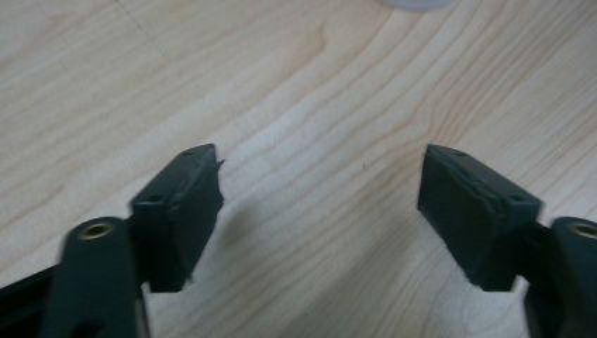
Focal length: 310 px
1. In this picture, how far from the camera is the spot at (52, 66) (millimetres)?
143 mm
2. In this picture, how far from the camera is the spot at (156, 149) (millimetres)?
124 mm
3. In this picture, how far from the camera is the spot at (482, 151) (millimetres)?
121 mm
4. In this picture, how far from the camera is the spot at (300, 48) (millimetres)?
145 mm
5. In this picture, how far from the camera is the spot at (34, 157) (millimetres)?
123 mm
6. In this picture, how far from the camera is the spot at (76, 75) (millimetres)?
140 mm
